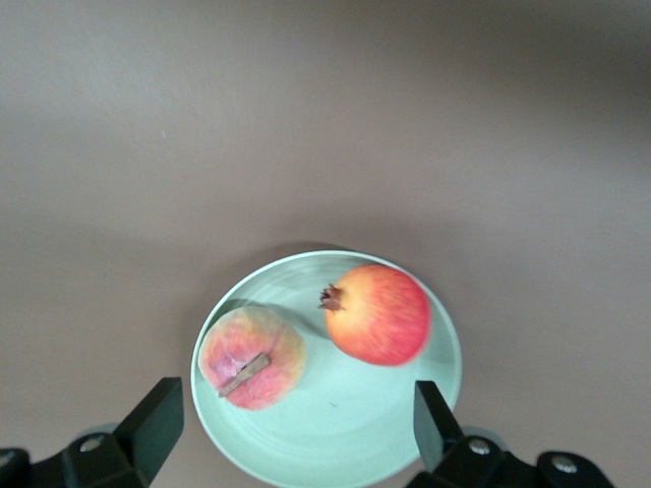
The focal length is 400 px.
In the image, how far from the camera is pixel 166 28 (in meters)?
0.297

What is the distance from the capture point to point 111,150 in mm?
312

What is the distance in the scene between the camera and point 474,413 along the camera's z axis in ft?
1.249

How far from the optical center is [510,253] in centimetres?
35.0

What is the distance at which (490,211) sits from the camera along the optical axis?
1.122 ft

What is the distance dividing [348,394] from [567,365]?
0.213 meters

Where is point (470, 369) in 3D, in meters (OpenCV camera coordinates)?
(0.135, 0.117, 0.371)

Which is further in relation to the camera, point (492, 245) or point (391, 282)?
point (492, 245)

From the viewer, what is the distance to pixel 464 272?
1.153 ft

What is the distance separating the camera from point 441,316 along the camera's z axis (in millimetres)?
337

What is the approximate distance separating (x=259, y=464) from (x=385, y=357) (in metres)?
0.170

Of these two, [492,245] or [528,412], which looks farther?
[528,412]

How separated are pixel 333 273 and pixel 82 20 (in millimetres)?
272

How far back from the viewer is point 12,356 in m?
0.341

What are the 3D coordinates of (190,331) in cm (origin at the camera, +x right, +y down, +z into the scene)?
(-12.2, 7.6, 34.7)

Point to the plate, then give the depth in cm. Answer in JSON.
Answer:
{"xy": [336, 447], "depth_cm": 37.0}

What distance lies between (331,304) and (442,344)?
4.65 inches
